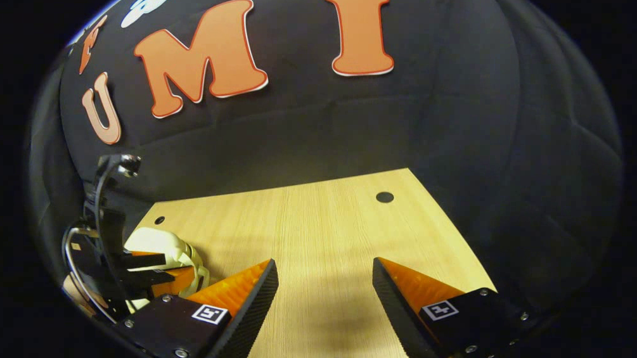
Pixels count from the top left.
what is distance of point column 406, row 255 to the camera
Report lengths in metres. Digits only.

0.406

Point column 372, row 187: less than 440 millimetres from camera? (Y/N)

N

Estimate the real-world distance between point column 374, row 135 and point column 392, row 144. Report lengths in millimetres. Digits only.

77

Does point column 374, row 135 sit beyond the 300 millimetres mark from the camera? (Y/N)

Y

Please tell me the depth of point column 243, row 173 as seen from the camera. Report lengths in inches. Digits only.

25.3

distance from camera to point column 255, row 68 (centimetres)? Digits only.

40.0

